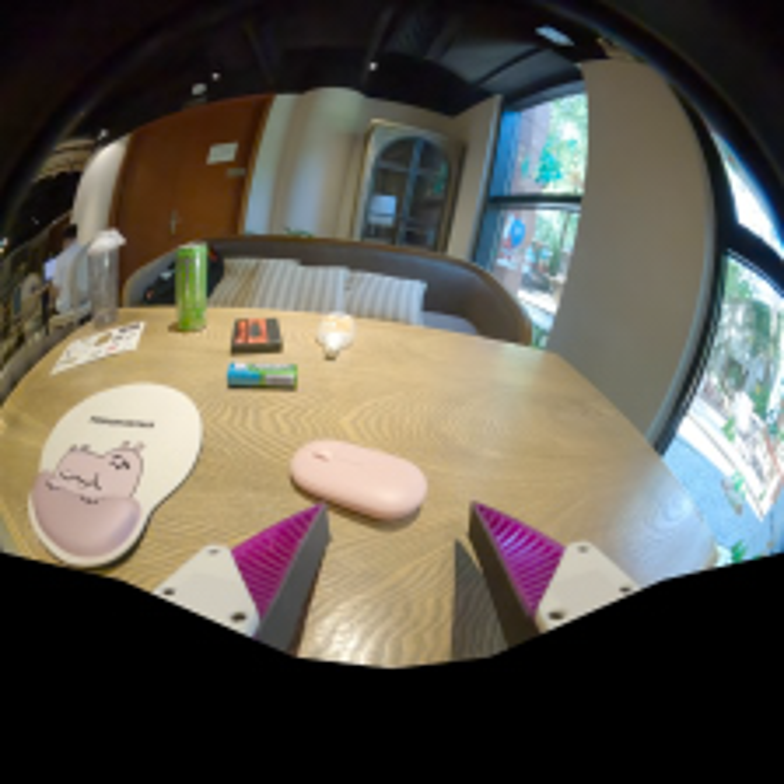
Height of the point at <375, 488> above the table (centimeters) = 1.9
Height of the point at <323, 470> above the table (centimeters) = 1.7
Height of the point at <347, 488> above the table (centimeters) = 1.8
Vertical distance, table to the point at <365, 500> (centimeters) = 1.7
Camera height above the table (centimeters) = 18.5
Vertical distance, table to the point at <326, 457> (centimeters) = 1.9
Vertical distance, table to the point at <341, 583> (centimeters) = 0.0
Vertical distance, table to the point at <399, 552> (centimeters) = 0.0
